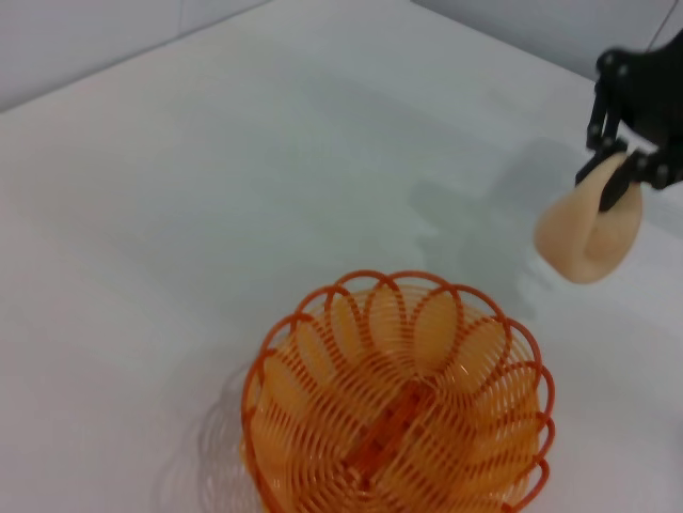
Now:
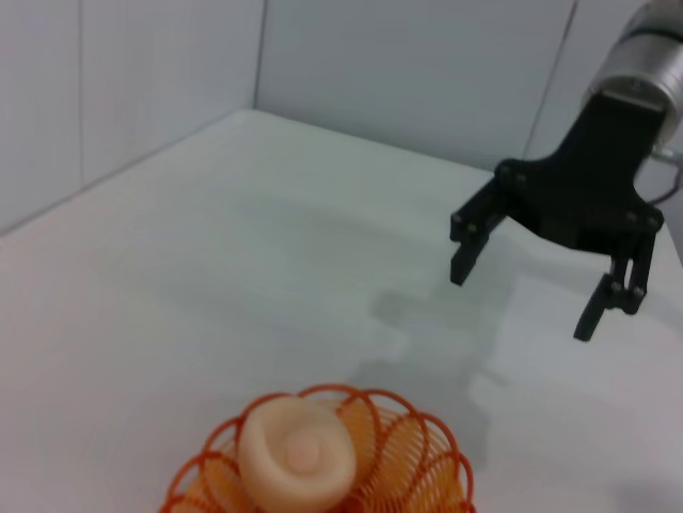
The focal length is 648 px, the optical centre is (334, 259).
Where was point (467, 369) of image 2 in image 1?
[547, 286]
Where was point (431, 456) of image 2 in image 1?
[510, 362]
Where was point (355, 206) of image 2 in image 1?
[454, 100]
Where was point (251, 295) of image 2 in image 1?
[340, 172]
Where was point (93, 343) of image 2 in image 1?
[186, 190]
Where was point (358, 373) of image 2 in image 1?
[437, 269]
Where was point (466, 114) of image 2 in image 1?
[587, 20]
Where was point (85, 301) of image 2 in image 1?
[181, 148]
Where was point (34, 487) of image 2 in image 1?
[126, 315]
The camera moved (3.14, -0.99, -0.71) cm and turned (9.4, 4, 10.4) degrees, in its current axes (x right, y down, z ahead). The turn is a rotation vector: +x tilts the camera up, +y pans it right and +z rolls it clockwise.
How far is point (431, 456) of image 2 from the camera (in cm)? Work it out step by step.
Match in image 1: (510, 362)
Lens distortion: small
With the camera's turn undone = (510, 362) rotated by (-9.4, -4, -10.4) degrees = (493, 441)
Shift in x = 493 - 431 = 62 px
Pixels from centre = 493 - 334 = 159 px
Depth = (focal length * move right - pixels from centre * move ahead) / shift = (648 * 3.14 - 159 * (-0.71)) / 62 = (2034.72 - (-112.89)) / 62 = 2147.61 / 62 = 34.6 cm
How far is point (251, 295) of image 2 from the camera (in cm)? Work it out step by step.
Match in image 1: (340, 172)
Lens distortion: small
With the camera's turn undone = (340, 172) rotated by (-9.4, -4, -10.4) degrees = (289, 283)
Shift in x = 289 - 251 = 38 px
Pixels from centre = 289 - 334 = -45 px
Depth = (focal length * move right - pixels from centre * move ahead) / shift = (648 * 3.14 - (-45) * (-0.71)) / 38 = (2034.72 - 31.95) / 38 = 2002.77 / 38 = 52.7 cm
